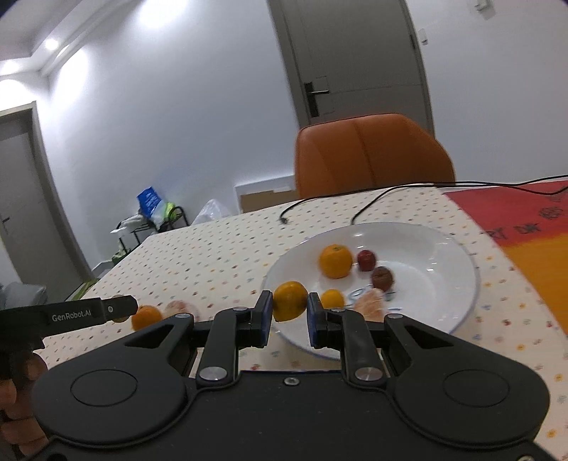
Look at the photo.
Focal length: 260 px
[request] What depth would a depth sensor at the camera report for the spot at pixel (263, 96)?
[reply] Approx. 1.55m.
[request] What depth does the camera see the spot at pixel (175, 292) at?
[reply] Approx. 0.36m.
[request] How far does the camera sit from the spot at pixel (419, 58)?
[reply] Approx. 1.29m.
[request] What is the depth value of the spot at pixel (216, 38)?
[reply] Approx. 1.37m.
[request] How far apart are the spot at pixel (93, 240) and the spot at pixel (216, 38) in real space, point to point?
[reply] Approx. 2.26m.
